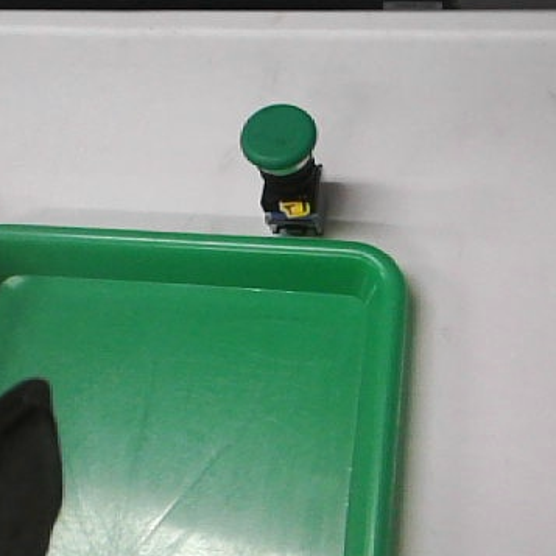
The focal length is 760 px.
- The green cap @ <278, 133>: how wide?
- about 3.6cm
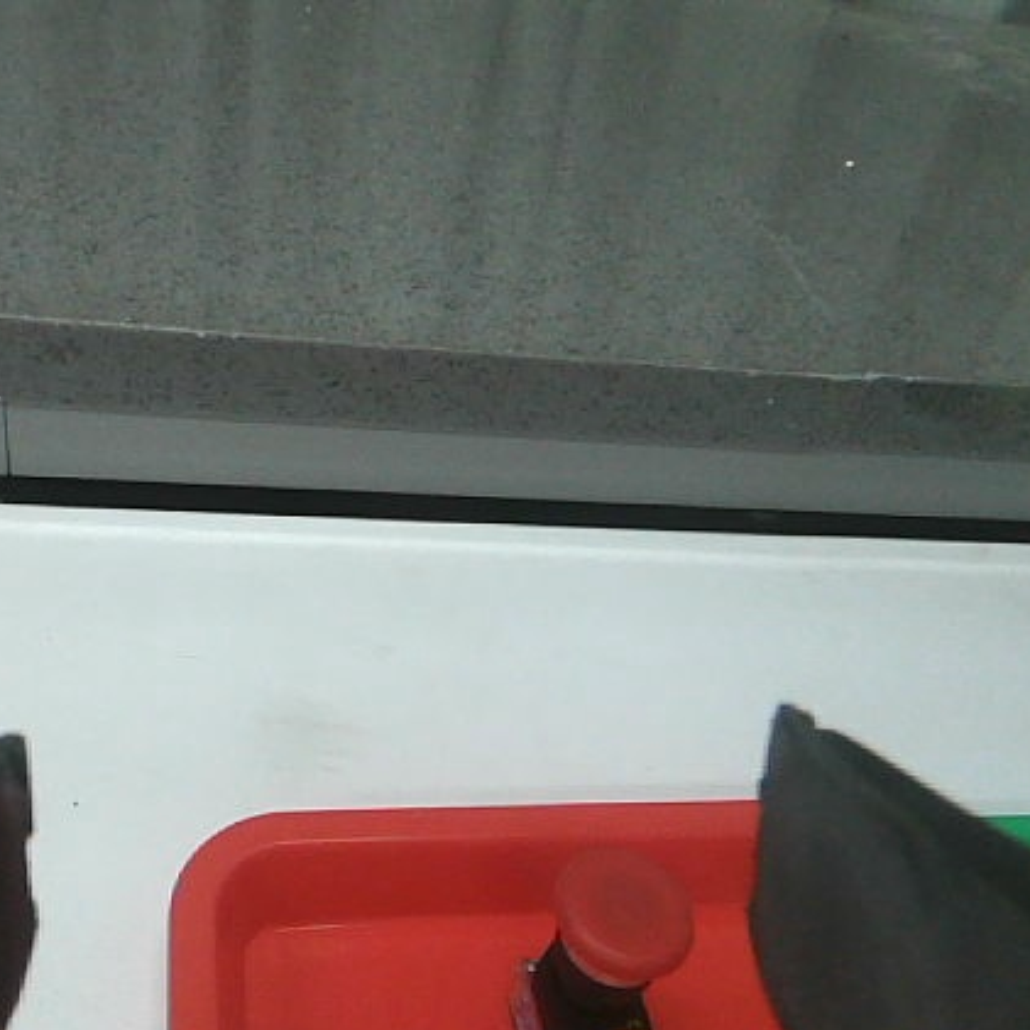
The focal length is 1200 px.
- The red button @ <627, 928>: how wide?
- about 3.7cm
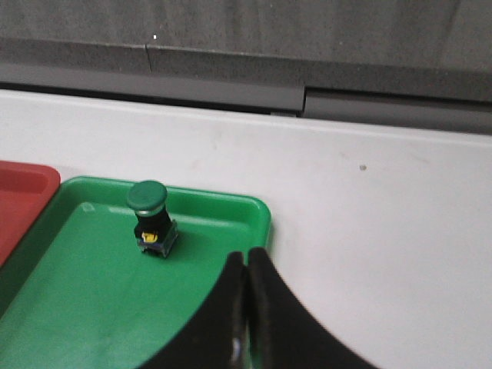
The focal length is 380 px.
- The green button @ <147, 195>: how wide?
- about 3.7cm
